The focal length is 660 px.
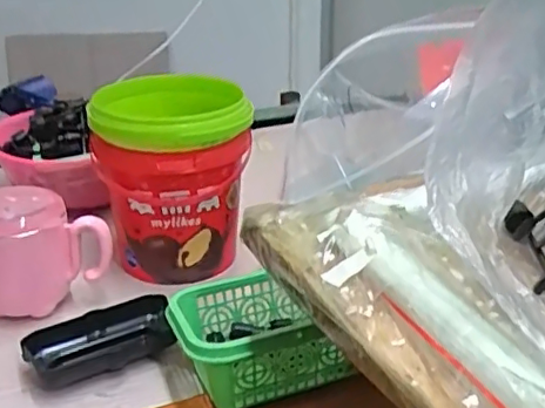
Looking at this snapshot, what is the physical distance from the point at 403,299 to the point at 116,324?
0.275 metres

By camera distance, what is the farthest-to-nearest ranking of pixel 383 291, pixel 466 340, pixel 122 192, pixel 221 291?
pixel 122 192 > pixel 221 291 > pixel 383 291 > pixel 466 340

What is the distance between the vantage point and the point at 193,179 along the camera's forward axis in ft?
1.715

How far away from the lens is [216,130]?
20.06 inches

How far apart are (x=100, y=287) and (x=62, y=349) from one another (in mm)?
89

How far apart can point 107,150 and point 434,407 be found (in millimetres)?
361

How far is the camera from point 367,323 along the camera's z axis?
0.960 ft

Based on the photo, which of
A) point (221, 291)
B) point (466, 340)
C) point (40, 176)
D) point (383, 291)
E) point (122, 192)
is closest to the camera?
point (466, 340)

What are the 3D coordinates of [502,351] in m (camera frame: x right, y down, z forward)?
(0.085, 0.055, 0.248)

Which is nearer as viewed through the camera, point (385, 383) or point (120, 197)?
point (385, 383)

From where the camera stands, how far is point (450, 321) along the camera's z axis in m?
0.269

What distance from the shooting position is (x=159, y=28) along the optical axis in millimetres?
1561

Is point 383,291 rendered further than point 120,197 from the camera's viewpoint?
No

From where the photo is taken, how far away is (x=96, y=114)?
0.519 m

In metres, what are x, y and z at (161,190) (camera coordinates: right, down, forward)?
(-0.088, -0.011, 0.521)

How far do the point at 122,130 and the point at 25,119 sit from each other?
290 millimetres

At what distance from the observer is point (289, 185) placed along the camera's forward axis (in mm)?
471

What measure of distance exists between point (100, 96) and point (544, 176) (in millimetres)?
366

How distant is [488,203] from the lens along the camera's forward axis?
329mm

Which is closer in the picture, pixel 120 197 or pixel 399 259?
pixel 399 259

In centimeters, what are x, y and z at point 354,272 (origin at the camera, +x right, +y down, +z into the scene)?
(3.9, 3.3, 32.2)

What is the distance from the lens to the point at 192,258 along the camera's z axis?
22.09 inches

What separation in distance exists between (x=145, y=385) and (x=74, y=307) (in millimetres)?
126
